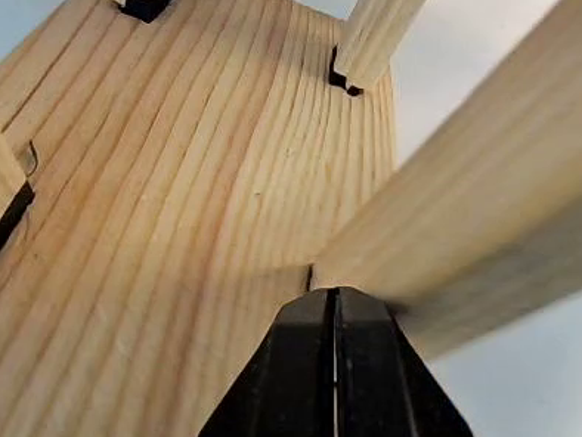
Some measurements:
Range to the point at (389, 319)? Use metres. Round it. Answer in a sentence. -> The range from the camera to the point at (389, 319) is 0.07 metres.
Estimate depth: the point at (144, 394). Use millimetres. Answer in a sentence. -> Along the camera's viewing axis, the point at (144, 394) is 96 millimetres out.
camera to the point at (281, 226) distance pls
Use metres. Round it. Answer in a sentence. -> Seen from the camera, the point at (281, 226) lies at a depth of 0.14 metres.
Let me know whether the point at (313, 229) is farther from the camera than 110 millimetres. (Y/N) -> Y
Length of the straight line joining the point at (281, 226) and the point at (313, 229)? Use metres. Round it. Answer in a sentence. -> The distance separating the point at (281, 226) and the point at (313, 229) is roughly 0.01 metres.
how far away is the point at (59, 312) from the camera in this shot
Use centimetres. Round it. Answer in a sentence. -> In camera coordinates, the point at (59, 312) has a depth of 10 centimetres.
